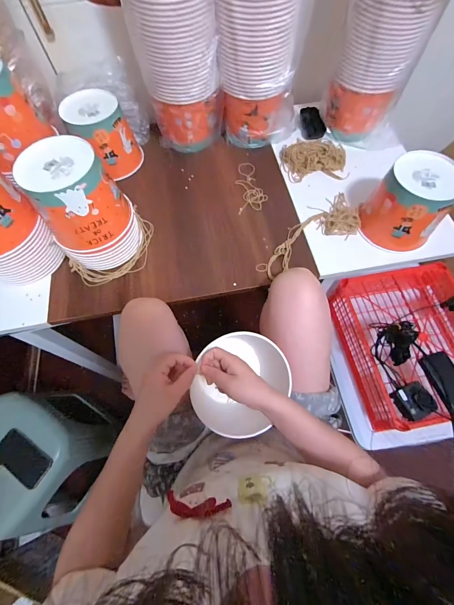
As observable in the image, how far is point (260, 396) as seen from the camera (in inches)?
16.01

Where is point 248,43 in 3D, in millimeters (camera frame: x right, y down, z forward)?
(42, -512, 550)

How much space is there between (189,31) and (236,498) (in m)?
0.763

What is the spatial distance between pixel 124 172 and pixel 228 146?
292mm

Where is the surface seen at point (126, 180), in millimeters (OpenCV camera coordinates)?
(-255, -310, 707)

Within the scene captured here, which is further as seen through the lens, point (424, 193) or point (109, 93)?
point (109, 93)

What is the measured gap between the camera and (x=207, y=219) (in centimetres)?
66.8

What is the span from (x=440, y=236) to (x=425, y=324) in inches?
12.65

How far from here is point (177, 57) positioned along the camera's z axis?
55.1cm

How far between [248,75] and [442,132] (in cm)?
85.7

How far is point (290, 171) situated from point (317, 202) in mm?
113

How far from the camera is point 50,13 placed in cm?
61.2

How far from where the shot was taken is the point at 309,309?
48.8cm

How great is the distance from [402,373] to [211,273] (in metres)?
0.634

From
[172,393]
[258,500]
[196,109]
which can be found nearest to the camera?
[258,500]

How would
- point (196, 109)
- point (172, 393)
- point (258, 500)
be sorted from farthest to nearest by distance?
point (196, 109), point (172, 393), point (258, 500)

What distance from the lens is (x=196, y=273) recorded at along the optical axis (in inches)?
23.86

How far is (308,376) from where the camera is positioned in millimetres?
502

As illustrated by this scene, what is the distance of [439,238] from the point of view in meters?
0.664

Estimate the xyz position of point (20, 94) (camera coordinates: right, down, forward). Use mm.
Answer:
(-381, -384, 512)

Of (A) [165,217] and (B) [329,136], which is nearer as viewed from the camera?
(A) [165,217]

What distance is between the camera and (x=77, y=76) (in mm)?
680

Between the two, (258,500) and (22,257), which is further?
(22,257)
